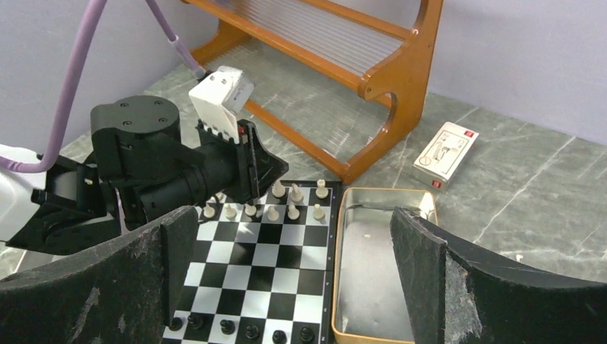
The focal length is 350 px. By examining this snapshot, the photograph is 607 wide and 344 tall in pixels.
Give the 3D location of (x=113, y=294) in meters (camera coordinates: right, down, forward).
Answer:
(-0.048, 0.031, 0.086)

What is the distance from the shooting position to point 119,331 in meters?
0.089

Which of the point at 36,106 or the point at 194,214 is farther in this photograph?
the point at 36,106

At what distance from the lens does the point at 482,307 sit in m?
0.071

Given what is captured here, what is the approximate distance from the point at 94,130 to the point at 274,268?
261 mm

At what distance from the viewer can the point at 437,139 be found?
20.47 inches

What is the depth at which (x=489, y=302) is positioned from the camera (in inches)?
2.69

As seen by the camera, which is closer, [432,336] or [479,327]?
[479,327]

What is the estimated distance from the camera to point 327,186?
20.18 inches

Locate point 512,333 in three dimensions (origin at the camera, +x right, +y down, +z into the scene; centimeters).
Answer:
(3.8, 2.9, 6.1)

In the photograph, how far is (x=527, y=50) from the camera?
0.507 m

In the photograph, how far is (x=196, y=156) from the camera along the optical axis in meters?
0.328

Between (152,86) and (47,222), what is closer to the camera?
(47,222)

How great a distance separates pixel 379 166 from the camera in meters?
0.545

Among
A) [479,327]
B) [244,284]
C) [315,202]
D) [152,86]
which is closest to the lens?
[479,327]

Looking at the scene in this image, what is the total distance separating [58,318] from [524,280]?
0.301 ft

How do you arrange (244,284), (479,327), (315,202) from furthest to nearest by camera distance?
(315,202)
(244,284)
(479,327)

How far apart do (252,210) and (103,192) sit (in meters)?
0.221

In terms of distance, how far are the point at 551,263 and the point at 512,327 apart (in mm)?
452

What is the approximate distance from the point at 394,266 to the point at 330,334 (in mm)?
118

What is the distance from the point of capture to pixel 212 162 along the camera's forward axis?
35.1cm

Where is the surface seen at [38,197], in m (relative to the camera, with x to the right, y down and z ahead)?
(-0.208, 0.020, 0.269)

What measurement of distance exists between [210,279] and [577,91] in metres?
0.583
